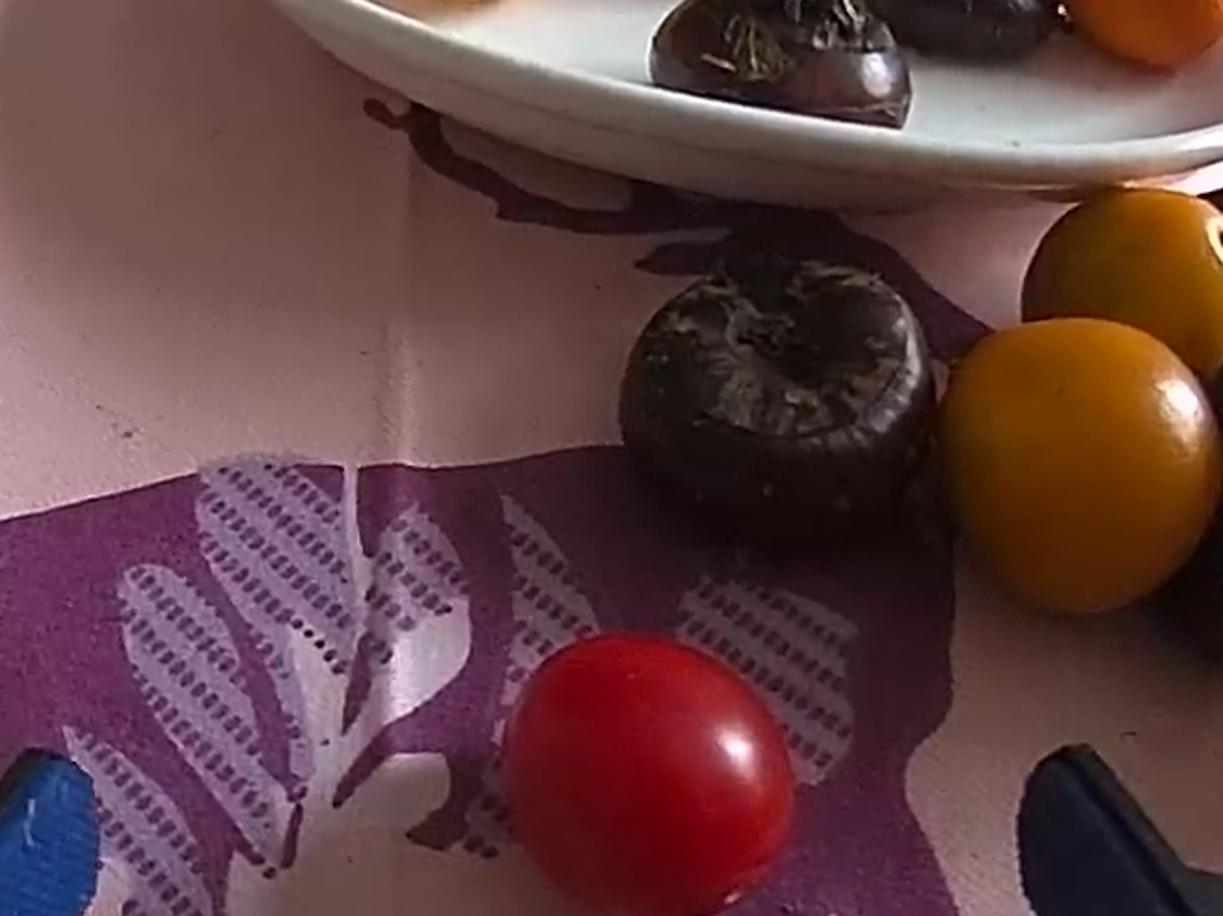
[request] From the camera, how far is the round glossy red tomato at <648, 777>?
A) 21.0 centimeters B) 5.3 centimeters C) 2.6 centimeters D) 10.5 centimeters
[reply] D)
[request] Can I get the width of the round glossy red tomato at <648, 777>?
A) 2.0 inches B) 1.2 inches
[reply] B)
